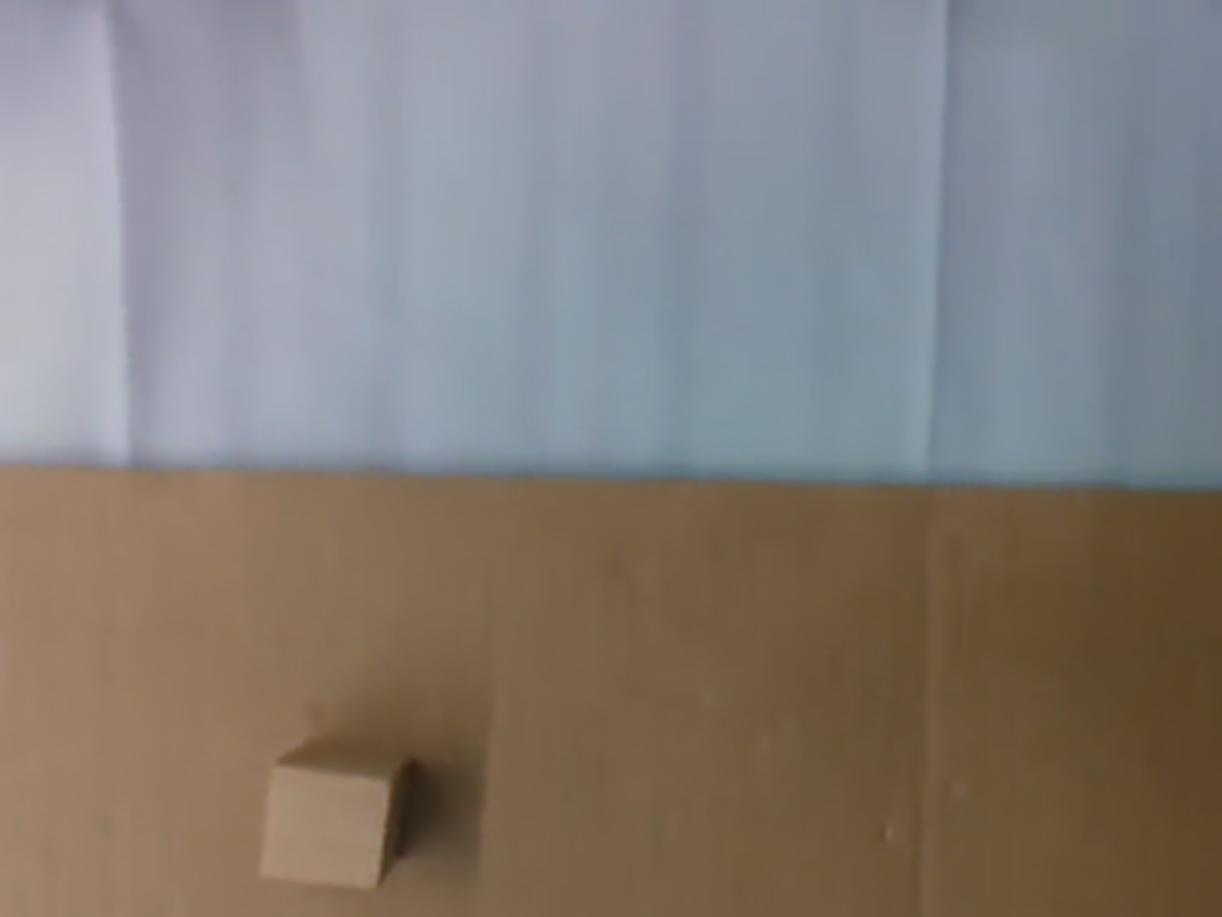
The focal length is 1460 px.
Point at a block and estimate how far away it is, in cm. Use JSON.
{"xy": [333, 795], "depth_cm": 36.8}
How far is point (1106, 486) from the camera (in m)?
0.398
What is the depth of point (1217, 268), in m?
0.396
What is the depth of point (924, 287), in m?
0.396
